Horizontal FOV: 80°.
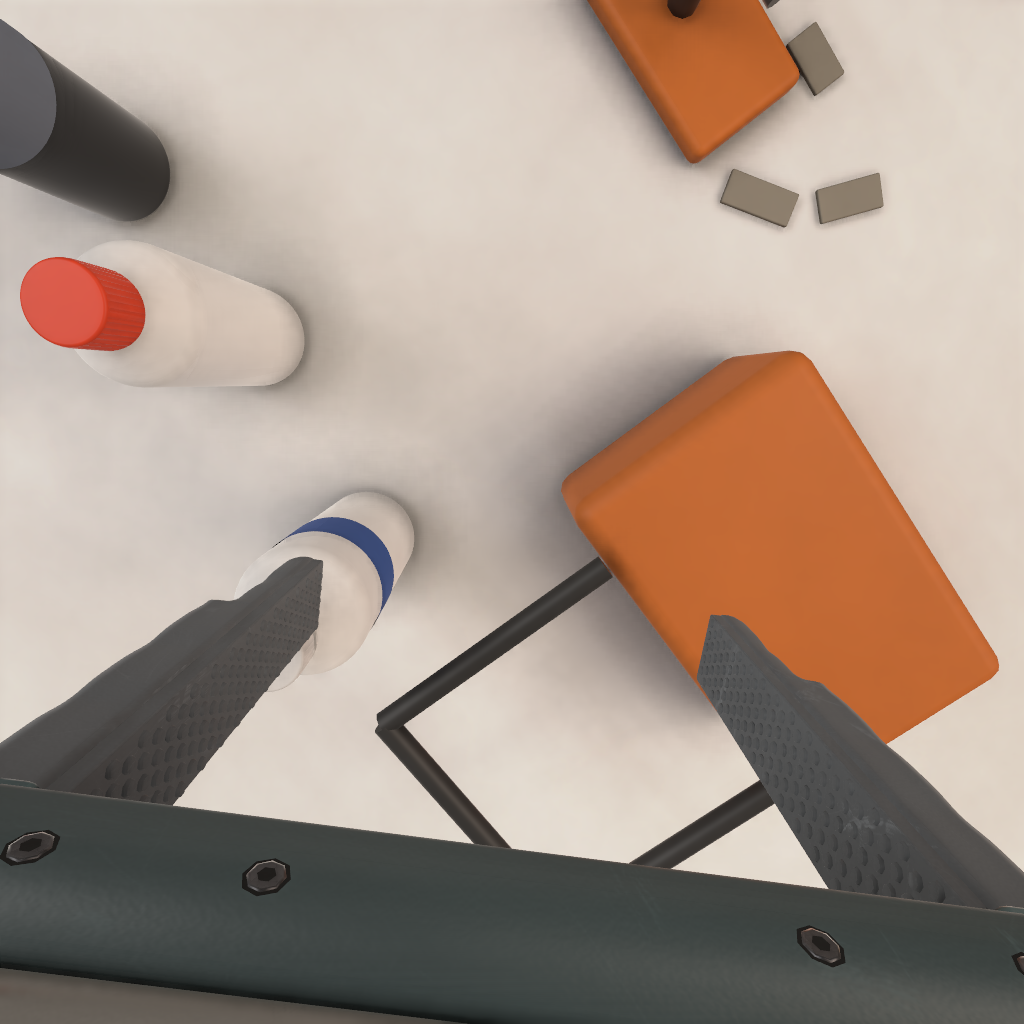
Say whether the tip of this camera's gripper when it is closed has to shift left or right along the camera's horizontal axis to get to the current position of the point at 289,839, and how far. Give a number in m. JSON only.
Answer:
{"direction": "left", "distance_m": 0.025}

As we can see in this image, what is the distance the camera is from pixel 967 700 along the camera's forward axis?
0.40 m

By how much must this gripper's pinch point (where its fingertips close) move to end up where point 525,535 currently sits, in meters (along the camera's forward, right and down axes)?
(0.173, 0.008, -0.022)

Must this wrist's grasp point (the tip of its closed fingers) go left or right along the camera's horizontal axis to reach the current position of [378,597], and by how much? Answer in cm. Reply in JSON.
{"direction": "left", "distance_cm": 5.9}

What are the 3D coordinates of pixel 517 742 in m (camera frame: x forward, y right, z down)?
(0.407, 0.004, 0.154)

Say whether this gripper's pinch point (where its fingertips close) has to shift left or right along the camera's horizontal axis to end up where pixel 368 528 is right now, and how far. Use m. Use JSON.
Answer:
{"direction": "left", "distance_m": 0.070}

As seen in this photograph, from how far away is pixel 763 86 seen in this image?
1.022ft

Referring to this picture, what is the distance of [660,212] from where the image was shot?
34.0 cm

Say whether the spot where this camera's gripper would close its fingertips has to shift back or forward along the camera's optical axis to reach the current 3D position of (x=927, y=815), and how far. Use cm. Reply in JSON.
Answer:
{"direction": "back", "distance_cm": 9.7}

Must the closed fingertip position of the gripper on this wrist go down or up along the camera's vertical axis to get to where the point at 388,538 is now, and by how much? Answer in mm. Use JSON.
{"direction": "up", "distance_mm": 23}

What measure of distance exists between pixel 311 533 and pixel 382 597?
0.04 meters

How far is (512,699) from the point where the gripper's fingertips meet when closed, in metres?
0.21

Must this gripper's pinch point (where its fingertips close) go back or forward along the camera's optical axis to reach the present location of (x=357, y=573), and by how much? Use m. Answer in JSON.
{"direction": "forward", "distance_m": 0.045}

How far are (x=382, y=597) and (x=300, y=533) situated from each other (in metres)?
0.05

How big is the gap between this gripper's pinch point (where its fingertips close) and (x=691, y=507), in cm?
12.0

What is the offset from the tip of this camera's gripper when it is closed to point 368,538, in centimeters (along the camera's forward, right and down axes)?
(8.1, -6.8, -2.4)

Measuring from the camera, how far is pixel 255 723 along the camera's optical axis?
0.40 meters

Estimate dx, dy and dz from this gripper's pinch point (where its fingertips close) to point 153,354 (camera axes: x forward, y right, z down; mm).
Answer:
(21, -133, -95)

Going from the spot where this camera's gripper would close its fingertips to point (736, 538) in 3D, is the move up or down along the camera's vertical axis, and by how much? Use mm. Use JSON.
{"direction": "up", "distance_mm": 24}

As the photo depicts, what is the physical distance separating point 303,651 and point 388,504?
0.15 m
